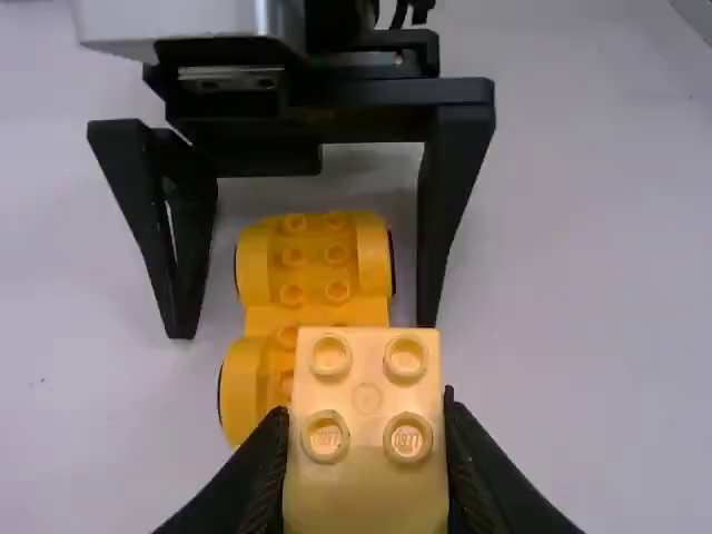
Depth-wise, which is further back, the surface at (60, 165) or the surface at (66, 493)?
The surface at (60, 165).
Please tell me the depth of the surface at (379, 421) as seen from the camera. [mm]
Approximately 86 millimeters.
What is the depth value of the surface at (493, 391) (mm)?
Approximately 159 millimeters.
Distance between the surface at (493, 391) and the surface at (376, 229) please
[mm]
Approximately 73 millimeters.
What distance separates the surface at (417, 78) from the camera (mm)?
Approximately 137 millimeters.
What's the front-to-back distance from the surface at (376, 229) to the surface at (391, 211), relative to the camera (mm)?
Approximately 47 millimeters.
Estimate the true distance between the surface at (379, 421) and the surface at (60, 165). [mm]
Approximately 239 millimeters.
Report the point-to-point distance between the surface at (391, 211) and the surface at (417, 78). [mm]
Approximately 76 millimeters.
